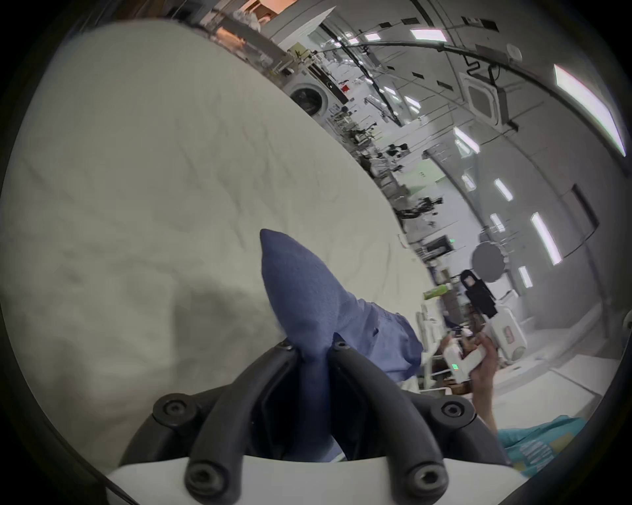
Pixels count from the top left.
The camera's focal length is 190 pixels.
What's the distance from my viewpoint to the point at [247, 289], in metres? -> approximately 0.182 metres
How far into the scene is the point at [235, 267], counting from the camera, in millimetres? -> approximately 182 millimetres
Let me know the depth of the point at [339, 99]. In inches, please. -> approximately 60.1 inches
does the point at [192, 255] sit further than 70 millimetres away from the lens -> yes
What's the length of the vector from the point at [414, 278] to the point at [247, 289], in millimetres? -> approximately 957 millimetres
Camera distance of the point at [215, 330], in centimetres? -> approximately 13.7 centimetres
